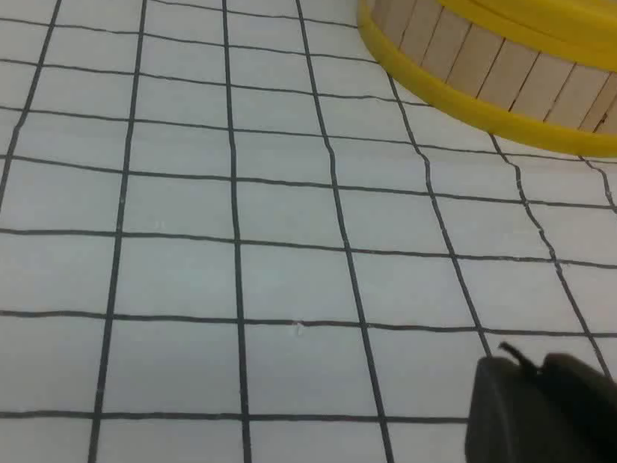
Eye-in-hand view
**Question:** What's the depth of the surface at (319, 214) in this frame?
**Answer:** about 0.299 m

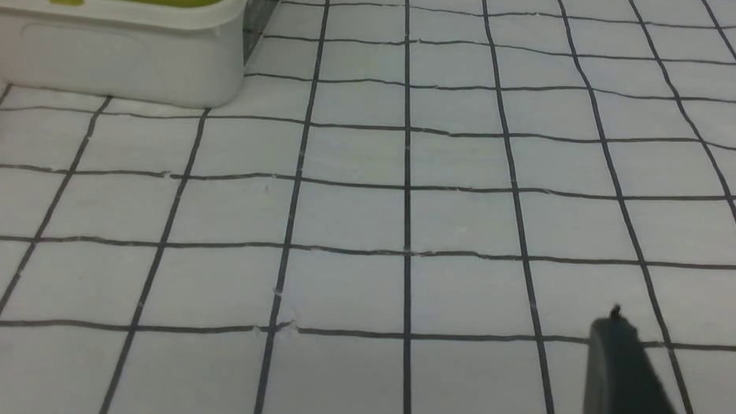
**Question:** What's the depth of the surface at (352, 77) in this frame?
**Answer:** about 0.438 m

